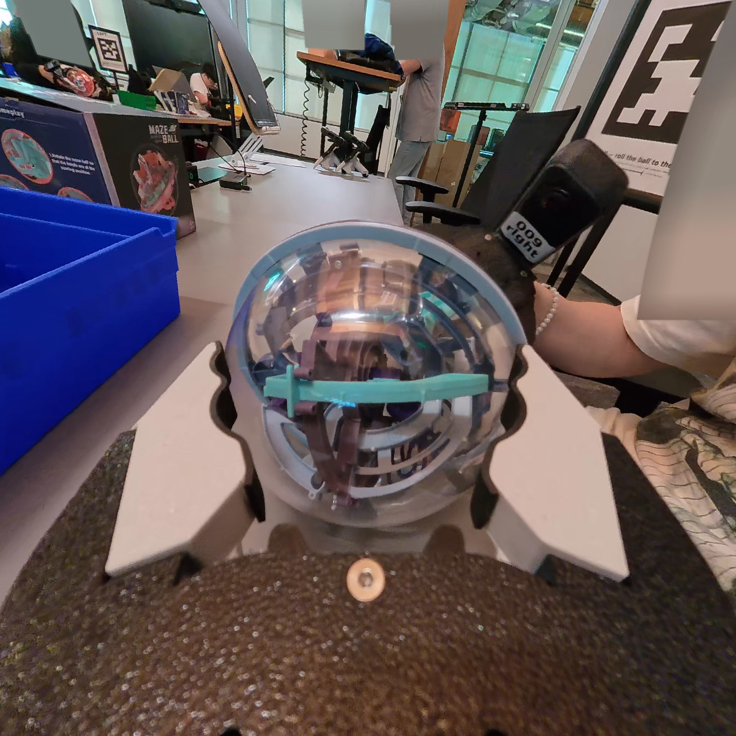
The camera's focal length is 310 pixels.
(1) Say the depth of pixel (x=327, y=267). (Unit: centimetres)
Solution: Around 12.9cm.
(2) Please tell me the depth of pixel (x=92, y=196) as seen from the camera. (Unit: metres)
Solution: 0.389m.
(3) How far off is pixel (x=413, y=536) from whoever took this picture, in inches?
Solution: Estimated at 8.0in.
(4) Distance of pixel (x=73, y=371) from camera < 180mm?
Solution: No.
